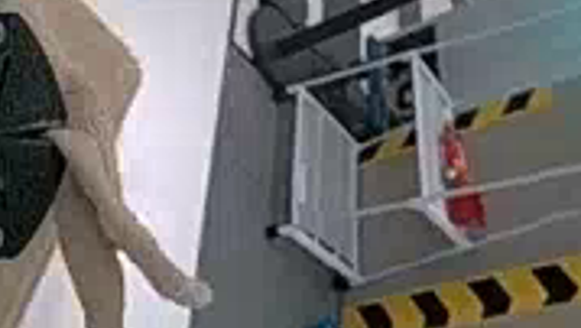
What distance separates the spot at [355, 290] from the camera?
About 230.6 cm
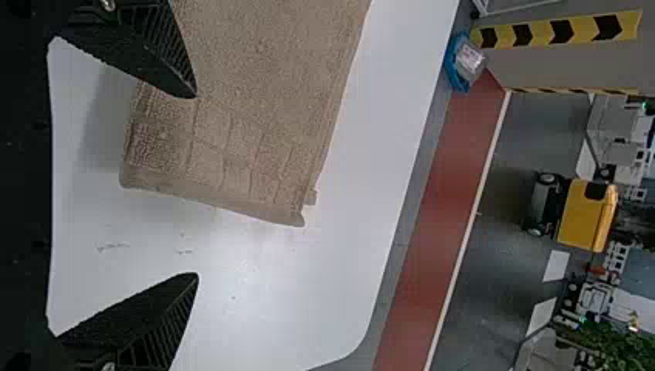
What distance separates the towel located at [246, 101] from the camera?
About 23.9 cm
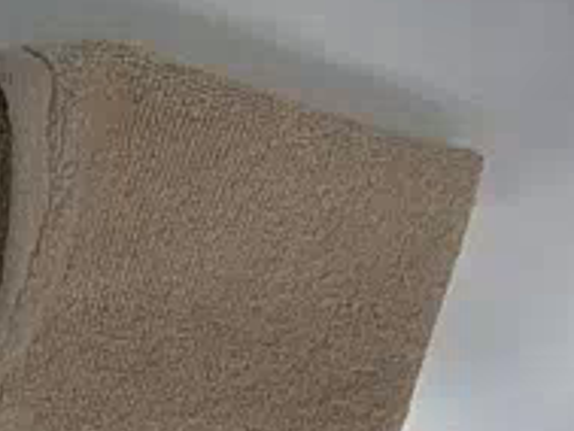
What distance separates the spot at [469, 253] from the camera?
About 29.8 cm
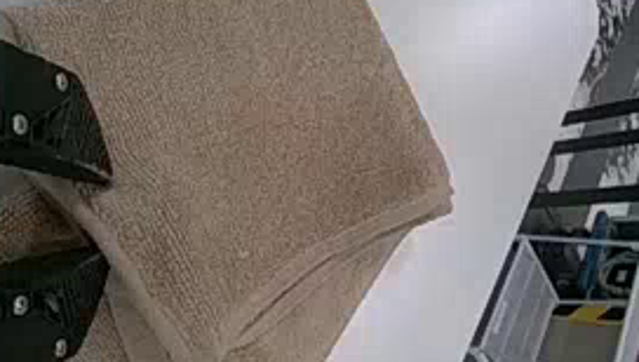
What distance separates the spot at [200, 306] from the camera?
About 20.7 cm
